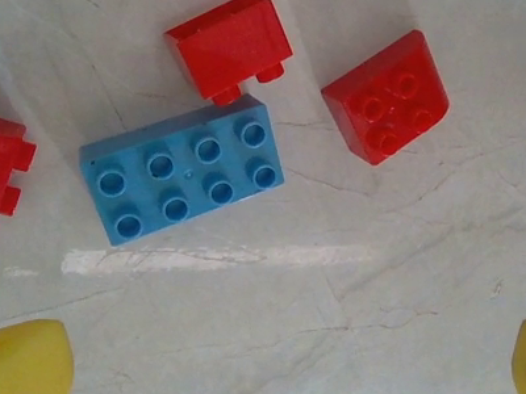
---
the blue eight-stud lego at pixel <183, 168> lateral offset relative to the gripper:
3.6 centimetres left
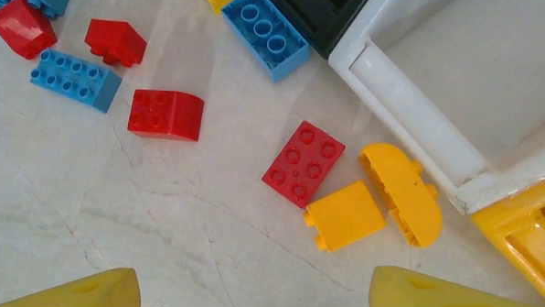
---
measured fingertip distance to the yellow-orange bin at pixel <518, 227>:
15.7 centimetres
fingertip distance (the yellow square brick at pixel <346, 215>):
13.7 centimetres
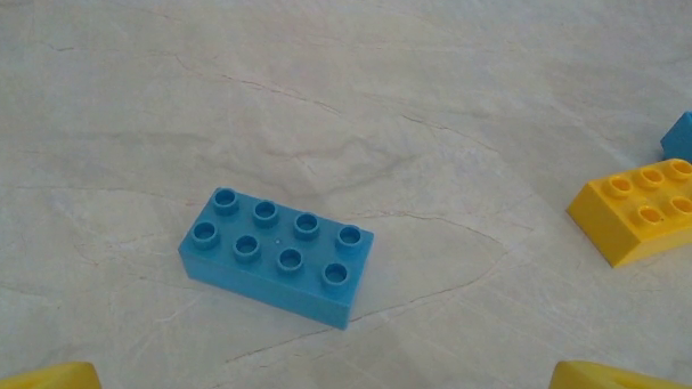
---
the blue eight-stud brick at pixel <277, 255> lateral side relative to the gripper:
left
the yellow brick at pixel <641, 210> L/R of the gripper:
right
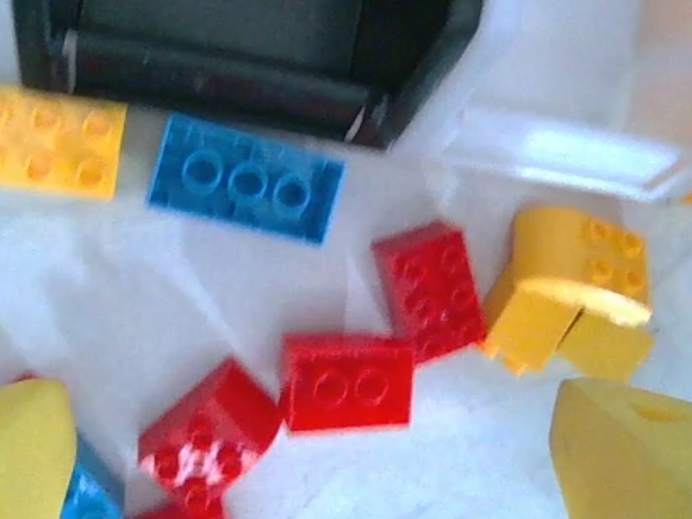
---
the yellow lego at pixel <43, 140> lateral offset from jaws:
8.5 centimetres left
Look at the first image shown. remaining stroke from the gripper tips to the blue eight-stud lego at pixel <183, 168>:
8.5 centimetres
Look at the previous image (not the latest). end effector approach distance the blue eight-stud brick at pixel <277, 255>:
6.4 centimetres
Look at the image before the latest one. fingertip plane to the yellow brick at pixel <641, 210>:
8.5 centimetres
